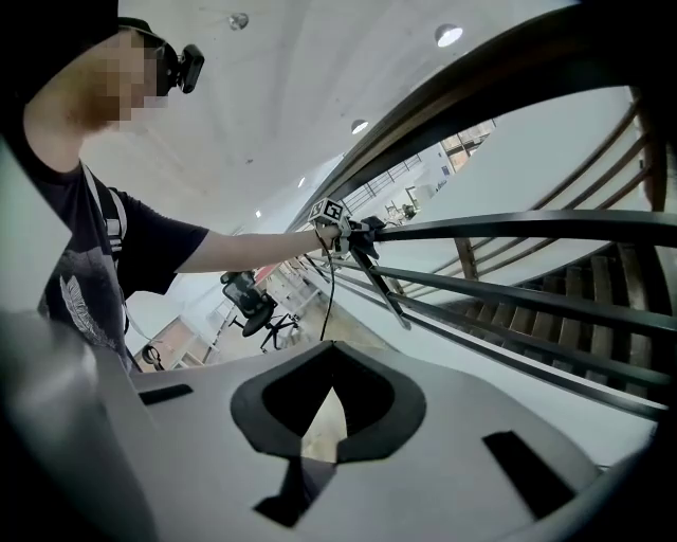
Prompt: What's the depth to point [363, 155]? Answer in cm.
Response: 29.2

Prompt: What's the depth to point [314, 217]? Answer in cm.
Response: 44.9

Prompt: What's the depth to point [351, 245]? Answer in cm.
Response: 53.5

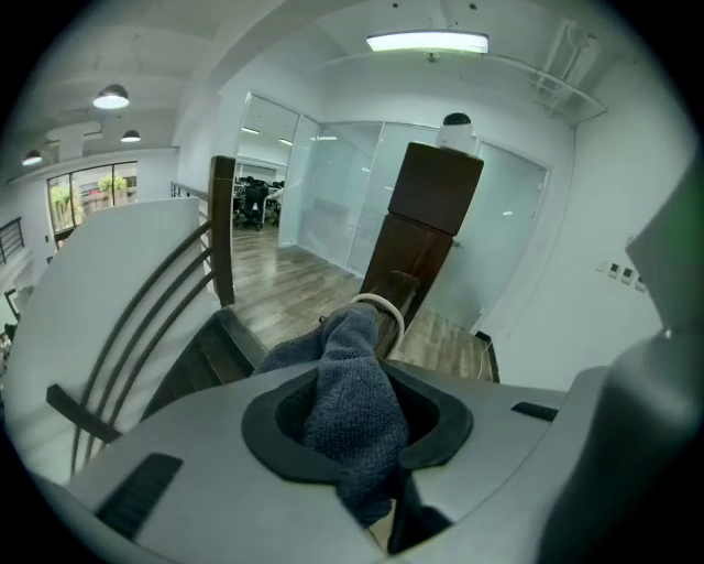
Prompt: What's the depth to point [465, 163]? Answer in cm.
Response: 23.5

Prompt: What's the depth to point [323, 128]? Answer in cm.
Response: 233.8

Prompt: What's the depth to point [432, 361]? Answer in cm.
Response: 142.1

